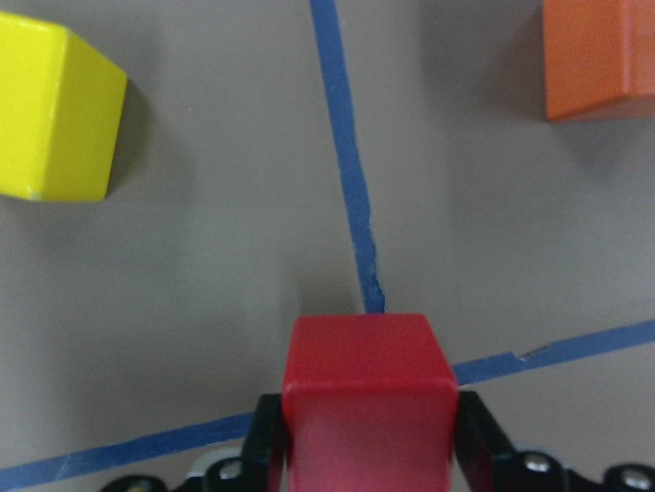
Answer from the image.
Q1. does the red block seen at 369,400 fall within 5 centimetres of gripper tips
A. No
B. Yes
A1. B

